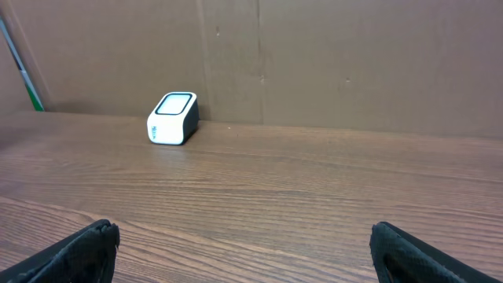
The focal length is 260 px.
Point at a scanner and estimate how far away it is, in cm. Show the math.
Position in the image: (172, 118)
Edge pixels: (148, 118), (199, 118)
Span in pixels = 199 - 148 = 51 px
Real span ~ 11.8 cm
Distance = focal length * real span / span in pixels = 260 * 11.8 / 51 = 60.2 cm
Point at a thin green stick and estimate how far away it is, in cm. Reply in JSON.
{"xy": [23, 75], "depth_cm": 86.9}
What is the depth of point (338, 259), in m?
0.290
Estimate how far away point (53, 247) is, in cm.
6.8
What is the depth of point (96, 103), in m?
0.816
